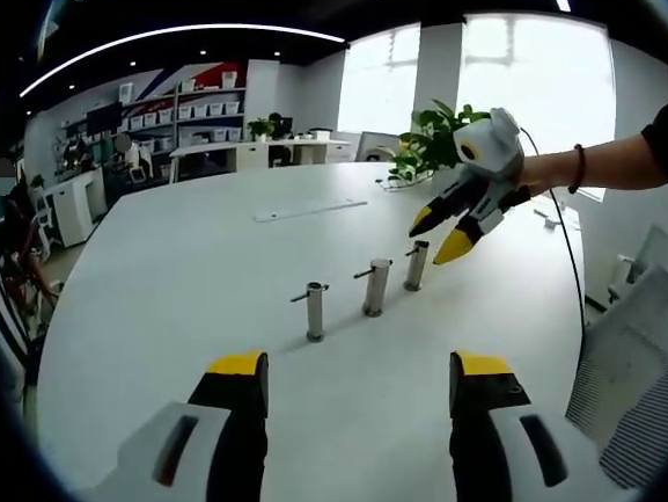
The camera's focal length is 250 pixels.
Q: Let me know whether the spot at pixel x=163, y=138 is farther from the camera than 100 inches.
[1] No
[2] Yes
A: 2
Q: which of the spot at pixel x=258, y=72 and the spot at pixel x=208, y=218 does the camera see from farther away
[1] the spot at pixel x=208, y=218
[2] the spot at pixel x=258, y=72
A: 2
Q: The spot at pixel x=188, y=410 is how far from the camera?
[1] 4.0 inches
[2] 0.6 inches
[3] 2.1 inches
[4] 1.1 inches
A: 3
Q: Which is closer to the camera if you compare the spot at pixel x=497, y=166 and the spot at pixel x=218, y=93?
[1] the spot at pixel x=497, y=166
[2] the spot at pixel x=218, y=93
A: 1
Q: Estimate depth: the spot at pixel x=487, y=288.
[1] 24.8 inches
[2] 97.9 inches
[3] 12.5 inches
[4] 49.3 inches
A: 3
Q: Length of the straight line joining the spot at pixel x=208, y=218 and the spot at pixel x=163, y=138?
[1] 61.1 inches
[2] 194.3 inches
[3] 109.0 inches
A: 2
Q: how far the spot at pixel x=218, y=93 from the spot at pixel x=497, y=166
[1] 217.5 inches
[2] 145.6 inches
[3] 97.4 inches
A: 1
